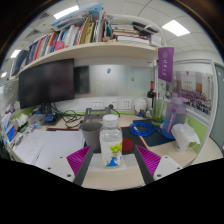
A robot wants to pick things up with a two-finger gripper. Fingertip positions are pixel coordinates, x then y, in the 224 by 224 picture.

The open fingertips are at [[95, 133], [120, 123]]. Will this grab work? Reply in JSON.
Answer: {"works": true}

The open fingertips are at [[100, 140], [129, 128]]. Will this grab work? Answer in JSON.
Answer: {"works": false, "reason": "slips"}

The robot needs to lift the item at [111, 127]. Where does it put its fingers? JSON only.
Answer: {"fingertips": [[98, 134], [121, 124]]}

